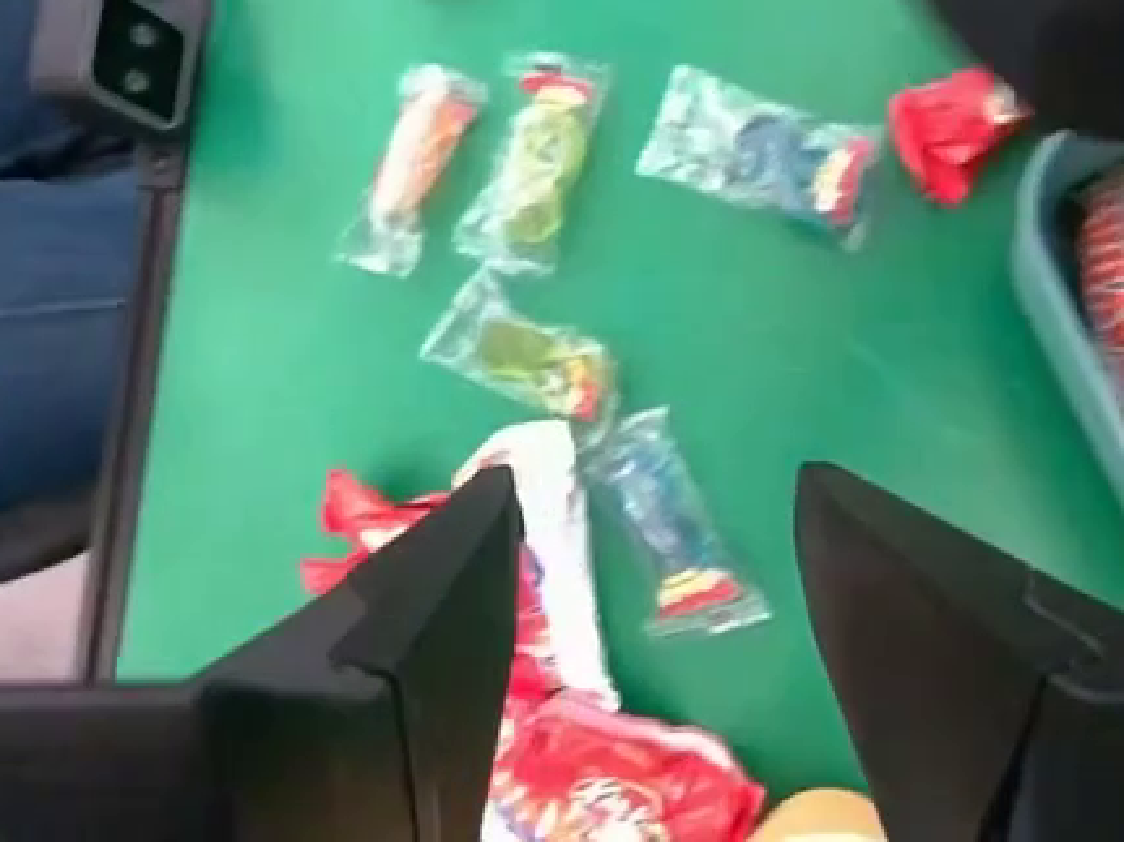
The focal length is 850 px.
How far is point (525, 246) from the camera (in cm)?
28.6
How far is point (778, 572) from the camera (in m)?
0.26
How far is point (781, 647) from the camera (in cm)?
25.7
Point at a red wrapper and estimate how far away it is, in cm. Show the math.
Location: (955, 116)
Opposite edges: (901, 91), (986, 155)
Apparent size = sqrt((986 - 901)^2 + (155 - 91)^2) = 106 px
Real size: about 3.1 cm
Depth = focal length * real size / apparent size = 850 * 3.1 / 106 = 24.9 cm
